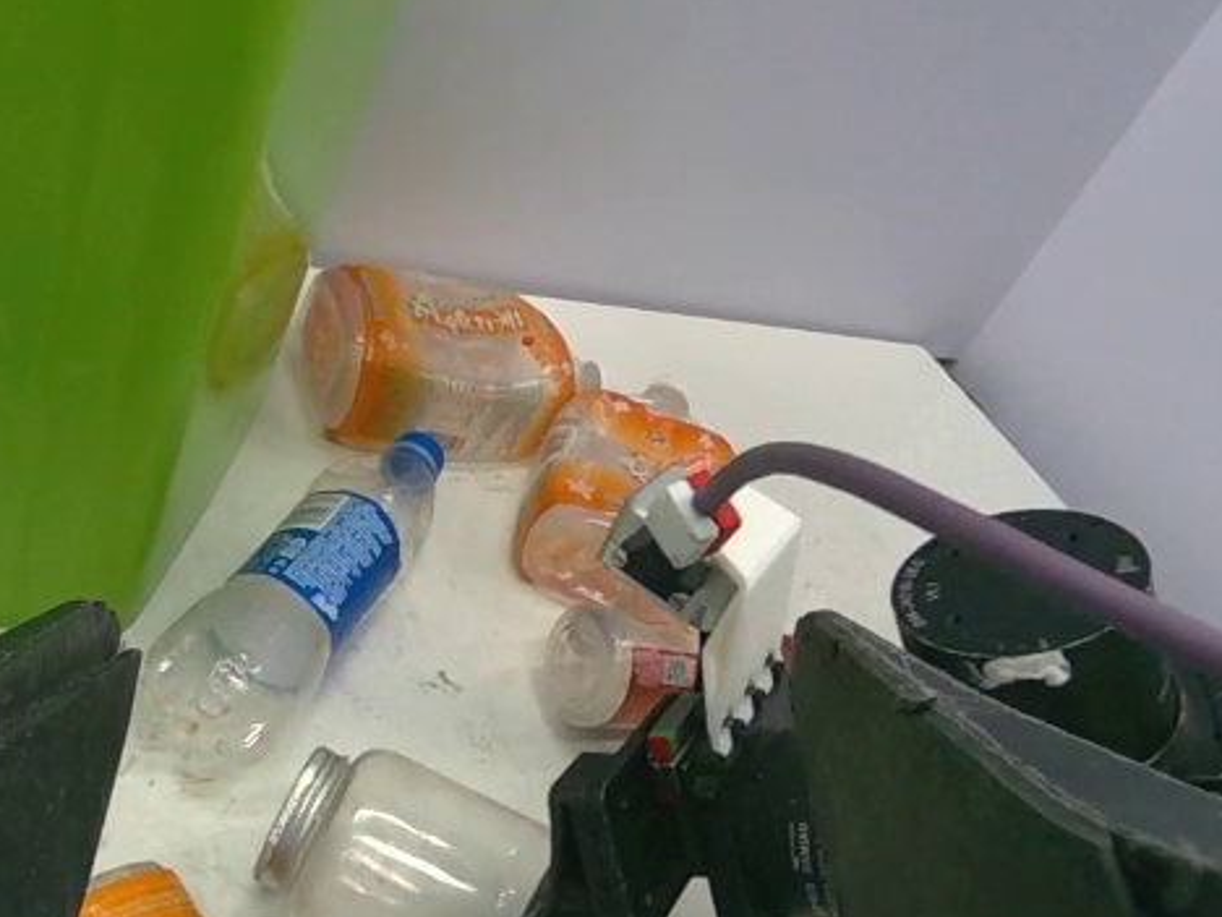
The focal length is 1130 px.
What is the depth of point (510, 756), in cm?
51.4
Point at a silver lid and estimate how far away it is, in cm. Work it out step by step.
Location: (317, 787)
Edge pixels: (264, 883), (337, 754)
Apparent span = sqrt((337 - 264)^2 + (883 - 754)^2) = 148 px
True span ≈ 5.1 cm
Distance = focal length * true span / apparent span = 1130 * 5.1 / 148 = 38.9 cm
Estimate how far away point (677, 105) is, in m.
0.77
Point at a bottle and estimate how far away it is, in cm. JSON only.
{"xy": [241, 654], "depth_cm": 43.6}
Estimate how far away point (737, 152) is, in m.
0.81
